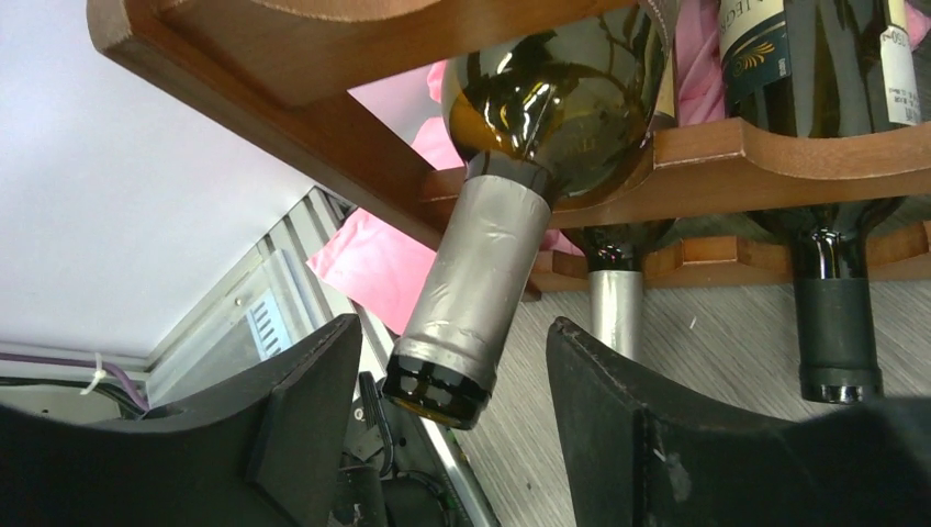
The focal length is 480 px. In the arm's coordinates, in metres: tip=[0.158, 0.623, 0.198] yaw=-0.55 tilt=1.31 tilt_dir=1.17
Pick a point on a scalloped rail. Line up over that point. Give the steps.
Scalloped rail: at (722, 260)
Where the gripper would land: (450, 326)
Offset right in the picture ≈ 0.084 m
Offset up in the picture ≈ 0.054 m
Picture right, in the arm's axes = (cos(yaw), sin(yaw)) = (cos(-0.55), sin(-0.55)) = (0.853, -0.523)
Picture up, in the arm's axes = (-sin(yaw), cos(yaw)) = (0.523, 0.853)
Move = offset right · picture right + offset up · picture up = 0.084 · (0.853, -0.523) + 0.054 · (0.523, 0.853) = (0.100, 0.002) m
New position = tip + move = (0.158, 0.623) + (0.100, 0.002) = (0.258, 0.625) m
Distance to move = √(0.100² + 0.002²) = 0.100 m
Lined up before moving (within 0.02 m)? 0.100 ≥ 0.02, so no
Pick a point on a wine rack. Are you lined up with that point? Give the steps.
Wine rack: at (260, 60)
Where the gripper would land: (450, 326)
Offset right in the picture ≈ -0.014 m
Offset up in the picture ≈ 0.051 m
Picture right, in the arm's axes = (cos(yaw), sin(yaw)) = (cos(-0.55), sin(-0.55)) = (0.853, -0.523)
Picture up, in the arm's axes = (-sin(yaw), cos(yaw)) = (0.523, 0.853)
Move = offset right · picture right + offset up · picture up = -0.014 · (0.853, -0.523) + 0.051 · (0.523, 0.853) = (0.015, 0.051) m
New position = tip + move = (0.158, 0.623) + (0.015, 0.051) = (0.173, 0.674) m
Distance to move = √(0.015² + 0.051²) = 0.053 m
Lined up (within 0.02 m)? 0.053 ≥ 0.02, so no
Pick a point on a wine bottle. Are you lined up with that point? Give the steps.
Wine bottle: at (615, 246)
Where the gripper would land: (450, 326)
Offset right in the picture ≈ 0.035 m
Offset up in the picture ≈ 0.067 m
Picture right, in the arm's axes = (cos(yaw), sin(yaw)) = (cos(-0.55), sin(-0.55)) = (0.853, -0.523)
Picture up, in the arm's axes = (-sin(yaw), cos(yaw)) = (0.523, 0.853)
Move = offset right · picture right + offset up · picture up = 0.035 · (0.853, -0.523) + 0.067 · (0.523, 0.853) = (0.065, 0.039) m
New position = tip + move = (0.158, 0.623) + (0.065, 0.039) = (0.223, 0.662) m
Distance to move = √(0.065² + 0.039²) = 0.076 m
Lined up (within 0.02 m)? 0.076 ≥ 0.02, so no
